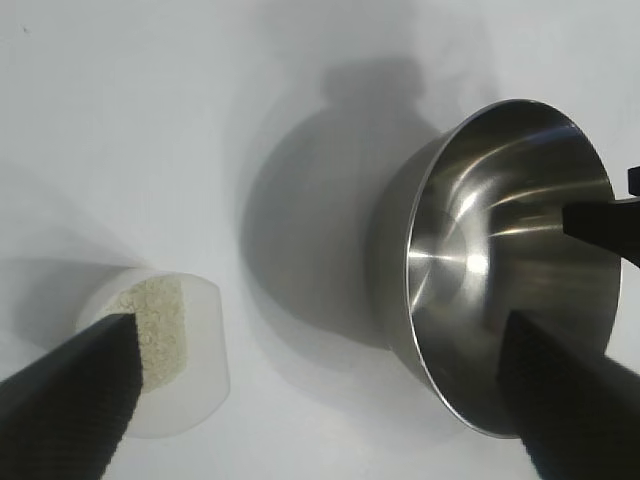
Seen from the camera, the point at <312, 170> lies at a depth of 37 centimeters.
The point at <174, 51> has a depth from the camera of 32 centimeters.
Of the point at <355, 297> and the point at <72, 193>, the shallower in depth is the point at <72, 193>.
